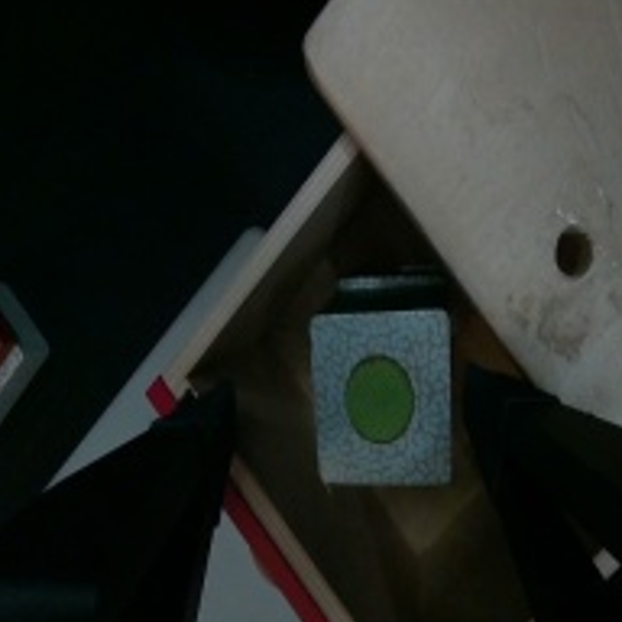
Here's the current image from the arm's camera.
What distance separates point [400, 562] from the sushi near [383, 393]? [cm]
8.7 centimetres

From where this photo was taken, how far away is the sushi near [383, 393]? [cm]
13.5 centimetres

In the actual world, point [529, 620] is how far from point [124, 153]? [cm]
22.1 centimetres

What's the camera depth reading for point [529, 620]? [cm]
13.3 centimetres

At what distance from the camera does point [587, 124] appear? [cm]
11.4 centimetres

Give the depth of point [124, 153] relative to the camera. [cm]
24.6 centimetres

